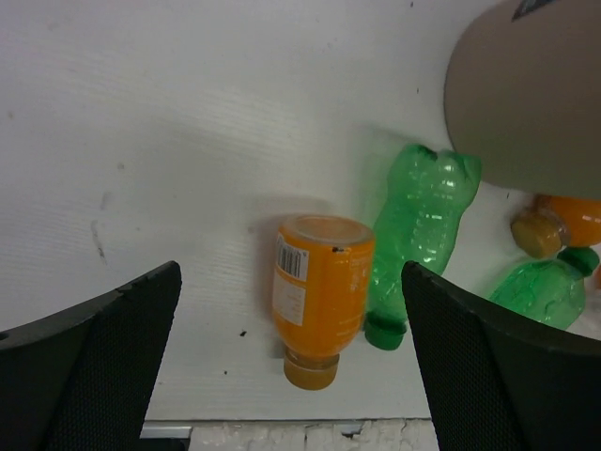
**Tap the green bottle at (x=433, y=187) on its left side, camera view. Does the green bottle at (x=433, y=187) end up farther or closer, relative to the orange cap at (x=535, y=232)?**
closer

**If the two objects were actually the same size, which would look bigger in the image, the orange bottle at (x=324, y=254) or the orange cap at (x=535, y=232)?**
the orange bottle

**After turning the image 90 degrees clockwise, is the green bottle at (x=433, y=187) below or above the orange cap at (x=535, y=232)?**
above

